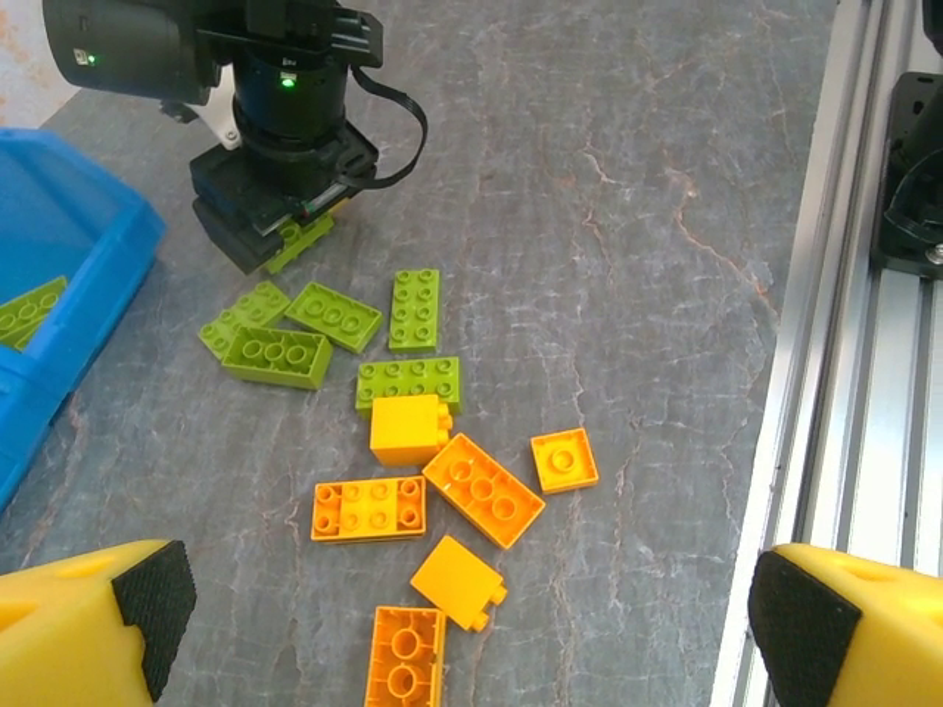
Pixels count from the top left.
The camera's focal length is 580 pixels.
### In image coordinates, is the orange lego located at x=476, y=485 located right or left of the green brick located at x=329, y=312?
Right.

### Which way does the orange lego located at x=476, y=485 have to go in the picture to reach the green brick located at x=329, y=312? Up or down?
Up.

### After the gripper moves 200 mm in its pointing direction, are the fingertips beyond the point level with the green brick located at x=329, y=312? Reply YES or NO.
NO.

